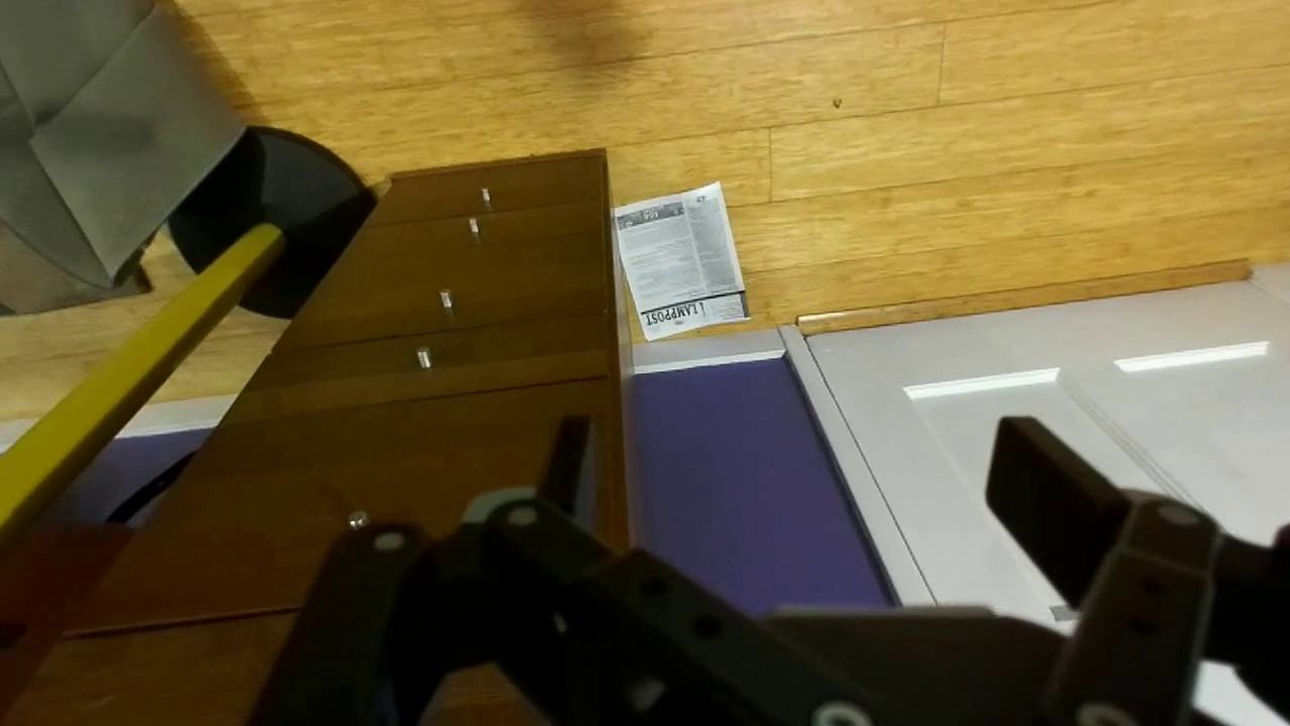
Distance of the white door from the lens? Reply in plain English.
The depth is 1.228 m.
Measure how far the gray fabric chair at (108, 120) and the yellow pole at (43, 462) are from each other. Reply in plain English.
Roughly 0.594 m in a straight line.
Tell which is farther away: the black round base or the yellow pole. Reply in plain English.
the black round base
